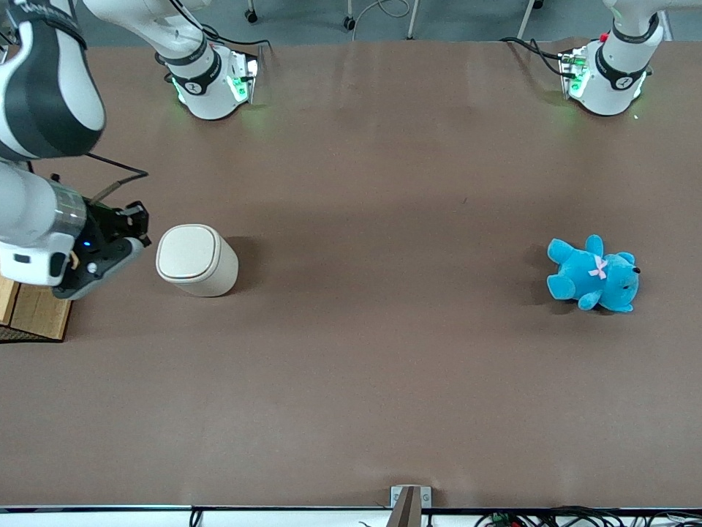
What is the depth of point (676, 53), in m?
1.348
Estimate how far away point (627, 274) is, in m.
0.992
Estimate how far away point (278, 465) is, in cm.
99.1
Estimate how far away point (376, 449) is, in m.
0.996
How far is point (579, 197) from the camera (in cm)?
119.0
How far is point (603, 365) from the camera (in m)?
1.047
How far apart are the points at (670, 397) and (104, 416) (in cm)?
120.3
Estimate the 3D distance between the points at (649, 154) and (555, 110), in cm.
26.5
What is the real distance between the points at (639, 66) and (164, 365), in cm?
129.0
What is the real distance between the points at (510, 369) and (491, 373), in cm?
4.3
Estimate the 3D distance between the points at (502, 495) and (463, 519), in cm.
9.1
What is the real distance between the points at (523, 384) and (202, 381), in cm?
69.6
